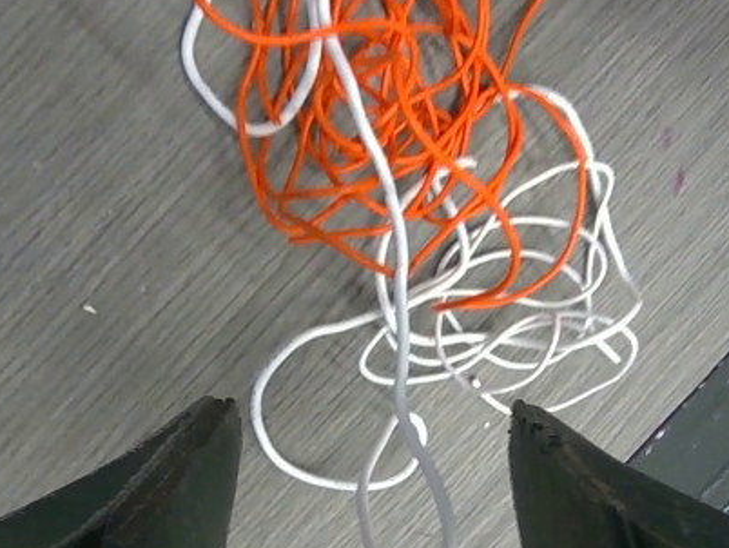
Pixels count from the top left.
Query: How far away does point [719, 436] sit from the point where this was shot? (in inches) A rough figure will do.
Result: 10 in
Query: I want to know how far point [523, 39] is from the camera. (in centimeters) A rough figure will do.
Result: 20 cm
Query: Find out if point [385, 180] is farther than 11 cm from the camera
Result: yes
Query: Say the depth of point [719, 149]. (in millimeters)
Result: 231 mm
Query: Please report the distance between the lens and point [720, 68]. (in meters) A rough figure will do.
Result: 0.22 m
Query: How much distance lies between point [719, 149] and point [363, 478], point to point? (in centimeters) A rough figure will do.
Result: 16 cm
